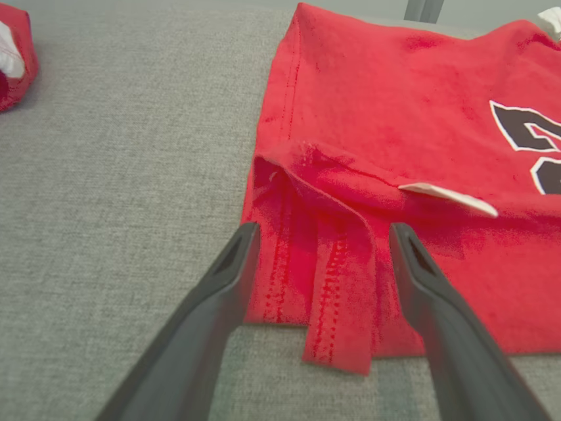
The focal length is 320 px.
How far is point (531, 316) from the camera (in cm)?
11.7
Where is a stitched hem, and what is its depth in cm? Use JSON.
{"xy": [329, 304], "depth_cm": 11.3}
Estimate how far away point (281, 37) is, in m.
0.244
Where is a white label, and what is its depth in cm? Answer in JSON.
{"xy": [447, 195], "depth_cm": 12.9}
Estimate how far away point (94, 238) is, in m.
0.125
